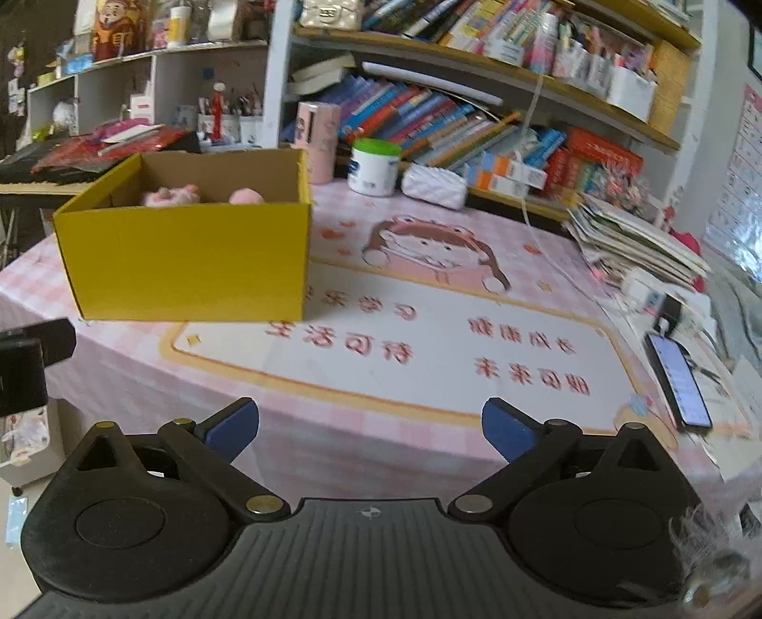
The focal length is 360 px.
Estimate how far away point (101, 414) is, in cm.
35.8
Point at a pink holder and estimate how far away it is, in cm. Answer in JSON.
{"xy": [317, 143], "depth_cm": 62.7}
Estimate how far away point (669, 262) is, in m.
0.479
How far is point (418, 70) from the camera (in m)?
0.670
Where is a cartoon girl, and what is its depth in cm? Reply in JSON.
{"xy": [429, 253], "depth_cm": 50.6}
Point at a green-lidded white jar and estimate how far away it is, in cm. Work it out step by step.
Pixel: (374, 167)
Edge pixels: (348, 163), (398, 172)
Size in pixels = sqrt((398 - 348)^2 + (172 - 163)^2) = 51 px
True size ≈ 9.6 cm
Distance = focal length * true size / size in pixels = 360 * 9.6 / 51 = 67.8 cm
